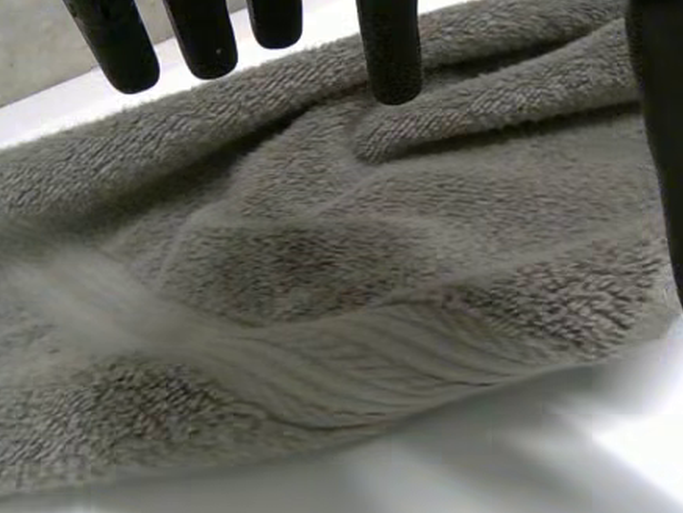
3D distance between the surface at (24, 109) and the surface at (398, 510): 56.0cm
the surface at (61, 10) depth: 64.2cm
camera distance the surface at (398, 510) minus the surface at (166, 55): -41.1cm
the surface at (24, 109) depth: 61.9cm
